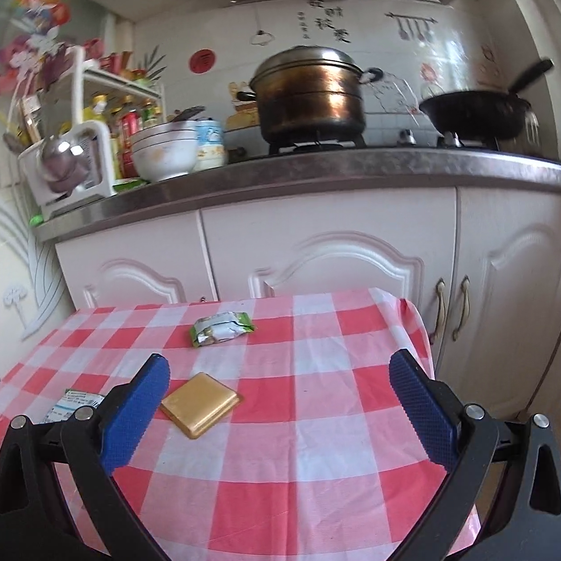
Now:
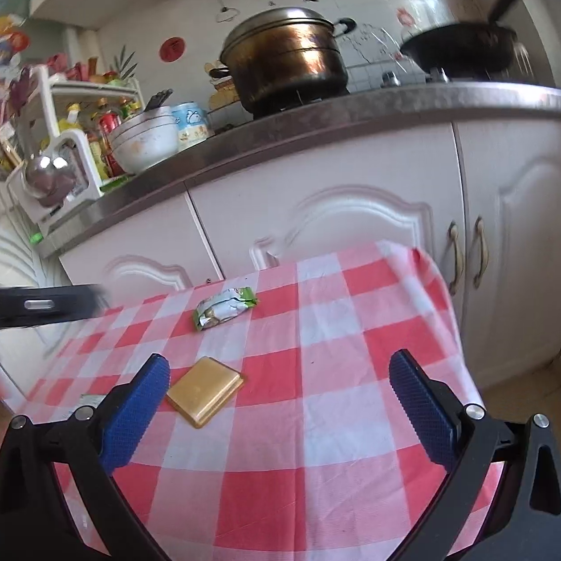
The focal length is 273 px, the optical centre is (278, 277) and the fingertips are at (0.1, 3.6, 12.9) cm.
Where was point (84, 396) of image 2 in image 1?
[70, 391]
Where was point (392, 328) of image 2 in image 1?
[379, 369]
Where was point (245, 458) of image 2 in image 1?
[239, 470]
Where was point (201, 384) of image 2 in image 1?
[197, 397]
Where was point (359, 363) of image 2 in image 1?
[348, 396]
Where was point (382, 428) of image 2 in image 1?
[367, 452]
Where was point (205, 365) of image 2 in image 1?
[201, 381]
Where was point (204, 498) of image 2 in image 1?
[198, 504]
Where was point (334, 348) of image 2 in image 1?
[325, 380]
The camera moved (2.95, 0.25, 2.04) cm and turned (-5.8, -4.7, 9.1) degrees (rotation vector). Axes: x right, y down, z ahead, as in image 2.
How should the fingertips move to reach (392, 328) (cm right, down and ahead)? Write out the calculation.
Same point in image 1: (379, 369)
Lens distortion: too large to triangulate
Depth: about 21.6 cm
Right of the camera: about 9.7 cm
Down from the camera: about 4.3 cm
From the fingertips = (right, down, depth) - fingertips = (9.7, 4.3, 21.6) - (0.1, 3.6, 12.9) = (9.6, 0.7, 8.7) cm
Would the fingertips close on that exact spot? no
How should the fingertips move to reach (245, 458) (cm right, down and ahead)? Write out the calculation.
Same point in image 1: (239, 470)
Lens distortion: too large to triangulate
Depth: about 15.4 cm
Right of the camera: about -2.3 cm
Down from the camera: about 12.2 cm
From the fingertips = (right, down, depth) - fingertips = (-2.3, 12.2, 15.4) - (0.1, 3.6, 12.9) = (-2.4, 8.6, 2.5) cm
Would the fingertips close on that exact spot? no
